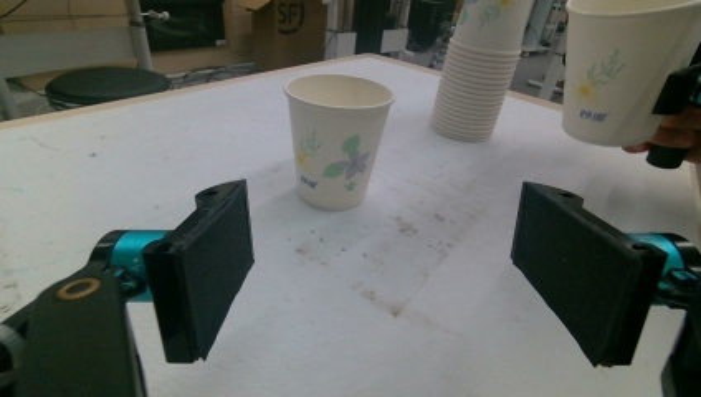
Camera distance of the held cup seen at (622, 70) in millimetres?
Close to 201 millimetres.
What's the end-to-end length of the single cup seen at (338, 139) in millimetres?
100 millimetres, roughly.
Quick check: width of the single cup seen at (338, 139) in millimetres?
I'd estimate 58 millimetres.
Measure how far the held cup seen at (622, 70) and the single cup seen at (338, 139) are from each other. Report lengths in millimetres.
Roughly 167 millimetres in a straight line.
